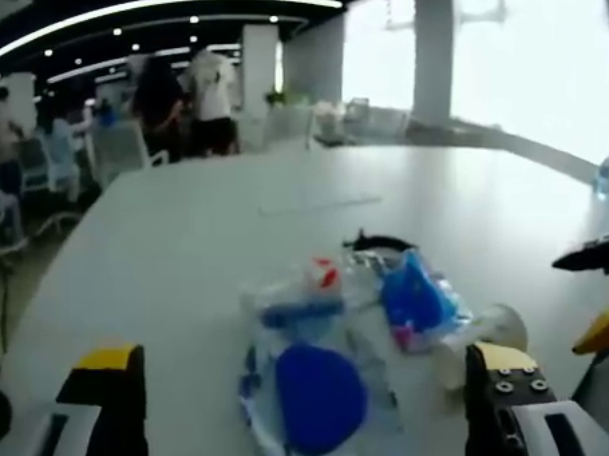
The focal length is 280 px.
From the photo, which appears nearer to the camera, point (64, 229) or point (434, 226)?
point (434, 226)

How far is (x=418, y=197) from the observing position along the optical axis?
68.0 centimetres

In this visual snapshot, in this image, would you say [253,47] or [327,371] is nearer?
[327,371]

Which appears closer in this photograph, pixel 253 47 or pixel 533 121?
pixel 533 121

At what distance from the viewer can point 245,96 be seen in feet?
15.938

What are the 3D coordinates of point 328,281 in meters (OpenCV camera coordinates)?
(0.026, 0.057, 0.301)

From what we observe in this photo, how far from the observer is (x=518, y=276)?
36.5cm

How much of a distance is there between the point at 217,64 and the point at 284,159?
1.857 meters

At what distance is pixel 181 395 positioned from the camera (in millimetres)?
209

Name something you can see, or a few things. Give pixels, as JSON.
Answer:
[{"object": "clear bag", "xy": [319, 409]}]

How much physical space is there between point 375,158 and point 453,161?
38.5 centimetres

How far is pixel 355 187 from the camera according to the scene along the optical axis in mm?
723

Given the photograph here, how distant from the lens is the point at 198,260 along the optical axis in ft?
1.364

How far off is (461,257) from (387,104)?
3367 millimetres

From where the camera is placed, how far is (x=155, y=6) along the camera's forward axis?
2.915 m

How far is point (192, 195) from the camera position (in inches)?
26.48

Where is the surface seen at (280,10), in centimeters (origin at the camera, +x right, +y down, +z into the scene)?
(-43.0, -394.4, 401.5)

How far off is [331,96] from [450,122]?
8.278 feet
